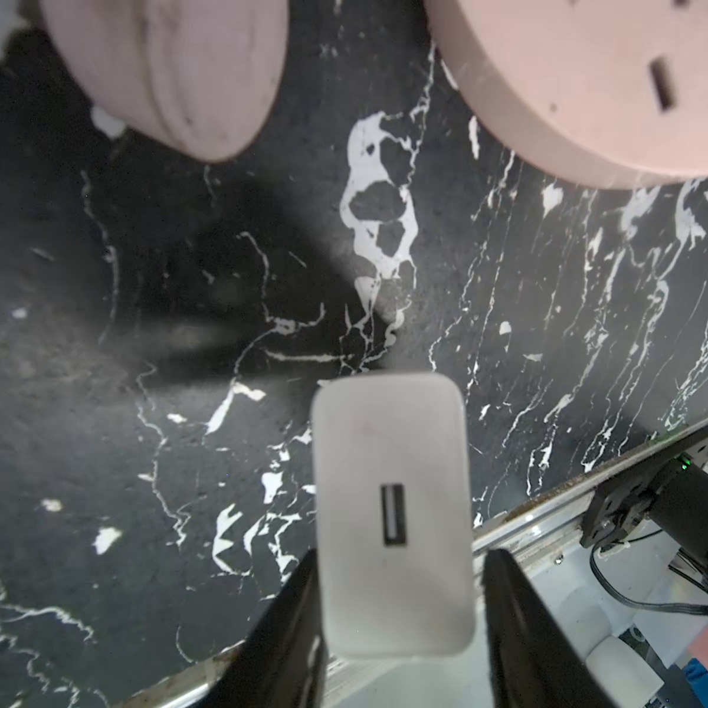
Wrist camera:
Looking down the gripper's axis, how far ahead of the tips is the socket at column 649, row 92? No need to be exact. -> 0.01 meters.
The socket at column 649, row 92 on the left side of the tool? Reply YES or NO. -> NO.
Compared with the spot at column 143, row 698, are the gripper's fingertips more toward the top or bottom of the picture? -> Top.
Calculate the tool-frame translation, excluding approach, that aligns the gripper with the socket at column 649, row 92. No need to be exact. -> Right: 0.04 meters, then up: 0.09 meters.
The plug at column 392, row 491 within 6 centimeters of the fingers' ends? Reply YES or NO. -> YES.
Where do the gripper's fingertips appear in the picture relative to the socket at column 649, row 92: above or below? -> Below.
